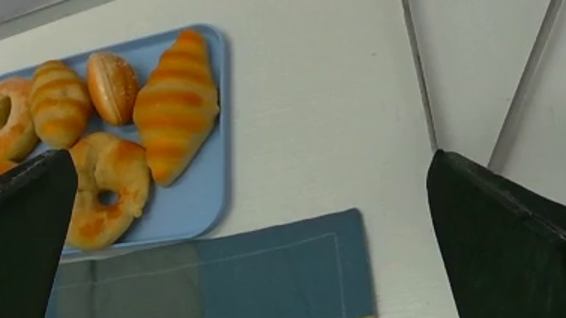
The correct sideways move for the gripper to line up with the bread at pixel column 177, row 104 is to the left.
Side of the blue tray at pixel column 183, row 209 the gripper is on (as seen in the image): right
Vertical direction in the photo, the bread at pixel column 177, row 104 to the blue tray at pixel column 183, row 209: down.
